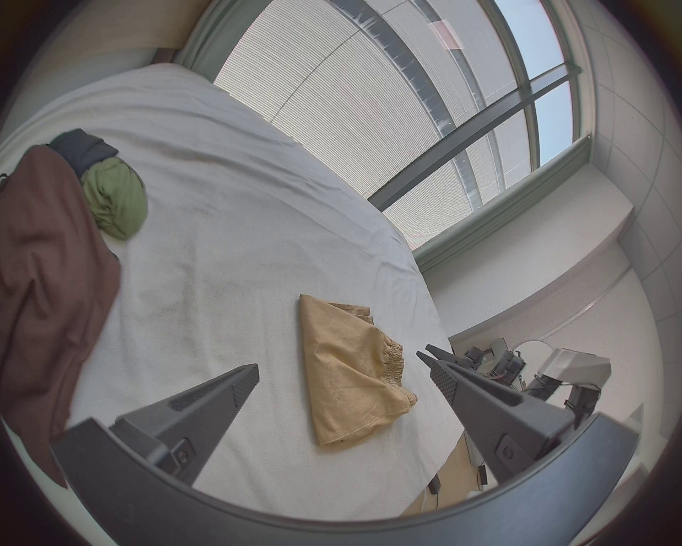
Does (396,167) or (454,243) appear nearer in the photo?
(396,167)

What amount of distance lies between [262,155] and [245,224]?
336 mm

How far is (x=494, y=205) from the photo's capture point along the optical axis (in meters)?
1.358

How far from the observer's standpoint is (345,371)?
276 mm

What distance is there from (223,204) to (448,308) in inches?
82.84

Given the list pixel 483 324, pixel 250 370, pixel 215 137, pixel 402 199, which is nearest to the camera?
pixel 250 370

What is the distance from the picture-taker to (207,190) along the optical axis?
291mm

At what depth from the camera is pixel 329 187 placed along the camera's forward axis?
0.791 m

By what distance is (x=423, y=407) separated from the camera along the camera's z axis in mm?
441

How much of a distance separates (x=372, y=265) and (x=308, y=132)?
921 mm

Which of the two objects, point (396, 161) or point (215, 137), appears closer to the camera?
point (215, 137)

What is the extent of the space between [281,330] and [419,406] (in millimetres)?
453

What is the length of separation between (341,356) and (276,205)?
37.3cm

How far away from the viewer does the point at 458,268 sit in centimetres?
183.3

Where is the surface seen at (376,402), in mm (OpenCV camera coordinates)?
(62, 221, 275)

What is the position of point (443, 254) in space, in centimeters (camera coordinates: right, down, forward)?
(108.7, -20.7, 179.3)

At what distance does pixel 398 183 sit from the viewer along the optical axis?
1.286m

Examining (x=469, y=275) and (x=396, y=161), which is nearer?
(x=396, y=161)

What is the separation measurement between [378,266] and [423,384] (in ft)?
1.482

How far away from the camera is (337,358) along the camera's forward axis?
0.285 m

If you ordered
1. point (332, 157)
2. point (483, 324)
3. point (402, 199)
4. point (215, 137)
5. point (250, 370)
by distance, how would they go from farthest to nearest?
point (483, 324) → point (402, 199) → point (332, 157) → point (215, 137) → point (250, 370)

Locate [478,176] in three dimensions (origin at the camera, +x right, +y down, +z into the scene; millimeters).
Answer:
(1168, -822, 1219)

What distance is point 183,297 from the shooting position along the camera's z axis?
0.193 meters
